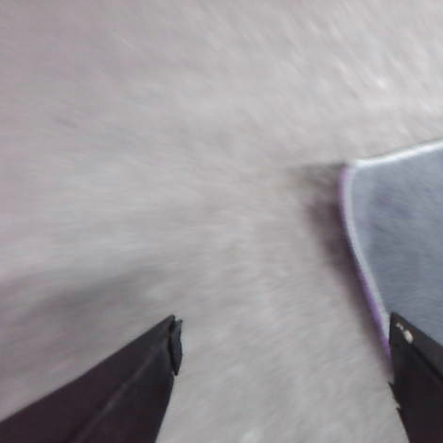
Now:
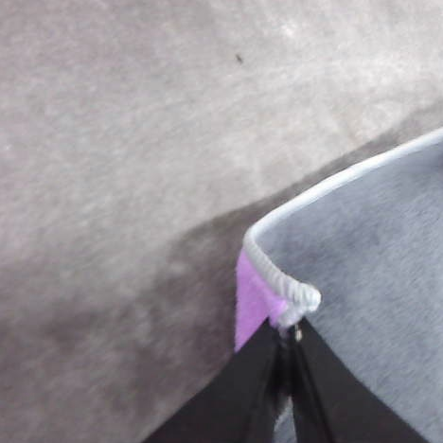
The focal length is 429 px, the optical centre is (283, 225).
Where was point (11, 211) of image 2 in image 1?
[265, 143]
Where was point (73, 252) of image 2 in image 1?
[286, 162]
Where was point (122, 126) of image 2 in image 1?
[303, 118]
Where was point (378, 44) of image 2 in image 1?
[435, 93]
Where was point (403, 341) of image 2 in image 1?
[441, 240]
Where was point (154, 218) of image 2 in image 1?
[316, 156]
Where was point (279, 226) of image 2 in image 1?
[373, 171]
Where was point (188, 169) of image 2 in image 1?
[330, 140]
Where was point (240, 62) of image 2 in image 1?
[355, 96]
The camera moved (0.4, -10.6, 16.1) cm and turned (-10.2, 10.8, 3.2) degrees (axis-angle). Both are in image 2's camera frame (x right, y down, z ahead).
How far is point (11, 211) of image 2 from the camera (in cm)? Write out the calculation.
In image 1: (265, 143)
Lens distortion: small
With the camera's turn undone = (265, 143) rotated by (10.2, -10.8, -3.2) degrees = (172, 60)
Shift in x = 172 - 11 = 161 px
Pixels from centre = 172 - 283 = -111 px
Depth = (focal length * move right - pixels from centre * move ahead) / shift = (429 * 0.4 - (-111) * 16.1) / 161 = (171.6 - (-1787.1)) / 161 = 1958.7 / 161 = 12.2 cm
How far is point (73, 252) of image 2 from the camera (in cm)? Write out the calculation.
In image 1: (286, 162)
Lens distortion: small
With the camera's turn undone = (286, 162) rotated by (10.2, -10.8, -3.2) degrees = (196, 81)
Shift in y = 81 - 252 = -171 px
Pixels from centre = 81 - 225 = -144 px
Depth = (focal length * move down - pixels from centre * move ahead) / shift = (429 * (-10.6) - (-144) * 16.1) / (-171) = (-4547.4 - (-2318.4)) / (-171) = -2229 / (-171) = 13.0 cm
